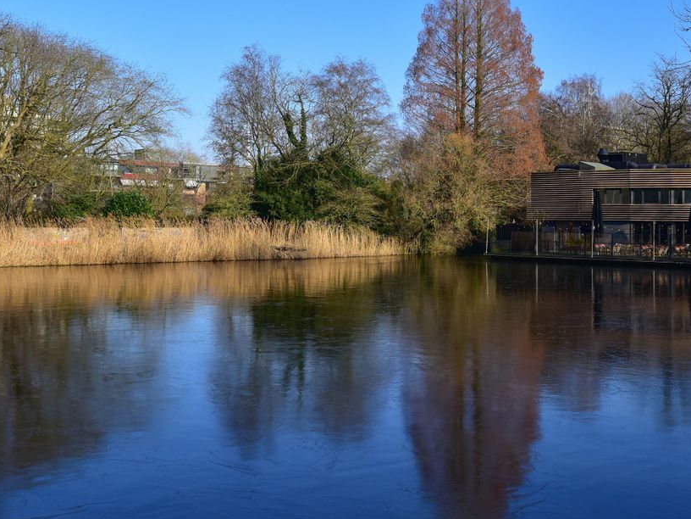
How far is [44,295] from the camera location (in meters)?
19.4

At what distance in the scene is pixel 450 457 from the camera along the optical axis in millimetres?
6858

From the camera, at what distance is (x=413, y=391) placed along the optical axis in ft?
30.6

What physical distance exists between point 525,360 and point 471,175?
2721 cm

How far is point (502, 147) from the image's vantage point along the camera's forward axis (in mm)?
40183

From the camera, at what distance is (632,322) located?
51.1 feet

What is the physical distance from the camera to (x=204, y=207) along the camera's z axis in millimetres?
41179

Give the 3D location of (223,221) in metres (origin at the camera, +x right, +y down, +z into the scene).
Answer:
(-4.62, -1.44, 34.11)

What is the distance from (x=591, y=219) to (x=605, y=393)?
103 feet

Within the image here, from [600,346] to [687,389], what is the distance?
316 centimetres

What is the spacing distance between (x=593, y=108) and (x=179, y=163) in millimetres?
28231

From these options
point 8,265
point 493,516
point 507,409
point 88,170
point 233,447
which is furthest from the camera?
point 88,170

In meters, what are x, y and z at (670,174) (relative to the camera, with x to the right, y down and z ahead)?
(13.55, -3.57, 37.75)

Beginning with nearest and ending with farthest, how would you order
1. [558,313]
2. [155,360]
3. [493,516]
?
[493,516] → [155,360] → [558,313]

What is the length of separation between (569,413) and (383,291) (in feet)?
43.9

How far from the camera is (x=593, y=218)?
37.2 meters

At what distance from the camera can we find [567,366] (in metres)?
10.9

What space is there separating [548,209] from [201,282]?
20699mm

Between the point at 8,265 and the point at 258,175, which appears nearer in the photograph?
the point at 8,265

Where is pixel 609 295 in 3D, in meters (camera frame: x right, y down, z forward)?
(6.16, 0.83, 21.20)

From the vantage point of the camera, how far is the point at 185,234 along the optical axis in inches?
1264

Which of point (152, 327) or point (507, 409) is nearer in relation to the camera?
point (507, 409)
